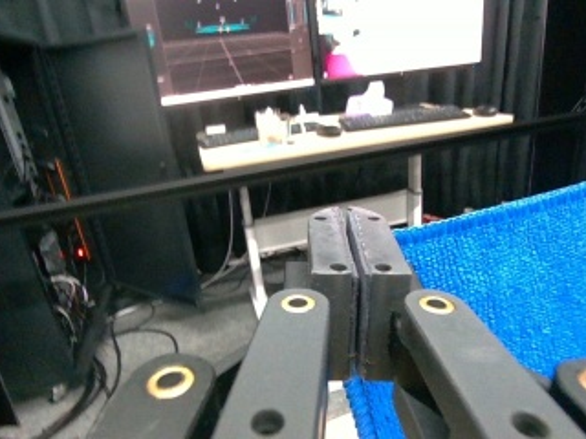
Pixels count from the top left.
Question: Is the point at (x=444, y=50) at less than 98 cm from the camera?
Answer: No.

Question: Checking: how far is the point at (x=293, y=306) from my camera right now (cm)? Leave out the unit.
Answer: 7.4

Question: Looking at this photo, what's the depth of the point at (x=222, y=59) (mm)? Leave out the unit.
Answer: 1343

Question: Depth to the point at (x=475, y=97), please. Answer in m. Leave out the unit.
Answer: 2.166

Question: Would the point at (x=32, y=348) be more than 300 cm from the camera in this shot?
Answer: No.

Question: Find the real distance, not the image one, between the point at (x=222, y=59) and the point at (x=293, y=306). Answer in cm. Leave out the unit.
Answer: 140.5

